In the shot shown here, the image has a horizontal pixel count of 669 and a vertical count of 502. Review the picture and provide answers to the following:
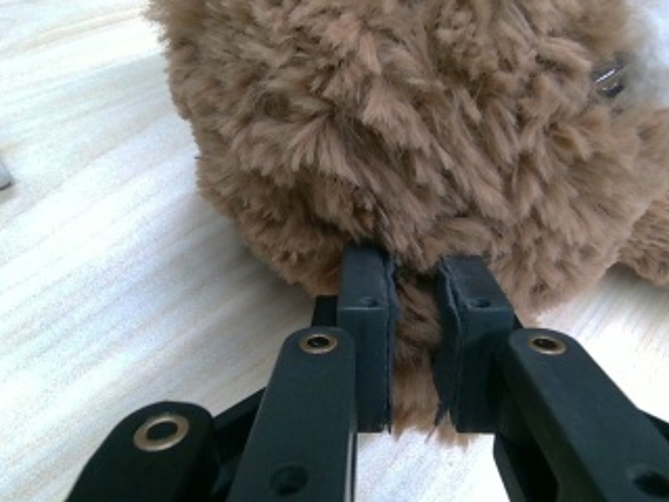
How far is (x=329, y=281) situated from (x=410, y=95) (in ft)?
0.150

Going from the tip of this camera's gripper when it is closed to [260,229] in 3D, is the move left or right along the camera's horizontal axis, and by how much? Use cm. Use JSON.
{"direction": "left", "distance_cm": 3.4}

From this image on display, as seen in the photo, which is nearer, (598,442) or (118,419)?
(598,442)

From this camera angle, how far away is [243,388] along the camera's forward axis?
0.133 metres

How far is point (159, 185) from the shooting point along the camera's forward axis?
0.514 feet

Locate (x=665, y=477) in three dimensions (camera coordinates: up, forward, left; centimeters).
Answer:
(-2.4, 4.4, -3.4)

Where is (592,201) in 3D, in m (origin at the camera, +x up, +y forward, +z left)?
(0.010, 0.091, -0.054)

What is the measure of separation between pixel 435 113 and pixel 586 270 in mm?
52

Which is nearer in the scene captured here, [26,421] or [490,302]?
[490,302]

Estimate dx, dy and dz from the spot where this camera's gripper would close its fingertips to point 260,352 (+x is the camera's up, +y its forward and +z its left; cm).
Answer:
(-2.3, 2.6, 4.0)

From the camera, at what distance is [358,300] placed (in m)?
0.079

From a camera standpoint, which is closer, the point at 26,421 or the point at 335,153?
the point at 335,153

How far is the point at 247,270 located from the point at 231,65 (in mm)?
74

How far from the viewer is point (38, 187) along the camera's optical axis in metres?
0.147

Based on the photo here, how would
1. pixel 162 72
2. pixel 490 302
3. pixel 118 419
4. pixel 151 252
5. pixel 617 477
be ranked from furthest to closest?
pixel 162 72 → pixel 151 252 → pixel 118 419 → pixel 490 302 → pixel 617 477

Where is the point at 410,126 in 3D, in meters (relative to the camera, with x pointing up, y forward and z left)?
(0.023, 0.084, -0.014)

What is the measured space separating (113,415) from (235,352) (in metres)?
0.034

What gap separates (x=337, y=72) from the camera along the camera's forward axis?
8.4cm

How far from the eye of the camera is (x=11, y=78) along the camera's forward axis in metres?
0.163

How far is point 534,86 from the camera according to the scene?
0.268 feet

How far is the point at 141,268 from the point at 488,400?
0.357 feet

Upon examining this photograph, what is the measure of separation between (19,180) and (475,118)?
13.9 centimetres

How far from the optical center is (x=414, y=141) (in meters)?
0.084

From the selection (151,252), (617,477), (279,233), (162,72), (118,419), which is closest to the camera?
(617,477)

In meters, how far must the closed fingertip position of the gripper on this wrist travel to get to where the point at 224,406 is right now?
0.063

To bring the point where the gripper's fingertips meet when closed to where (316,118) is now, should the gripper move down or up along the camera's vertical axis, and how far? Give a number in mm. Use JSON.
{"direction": "up", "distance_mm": 33}

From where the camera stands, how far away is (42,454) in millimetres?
116
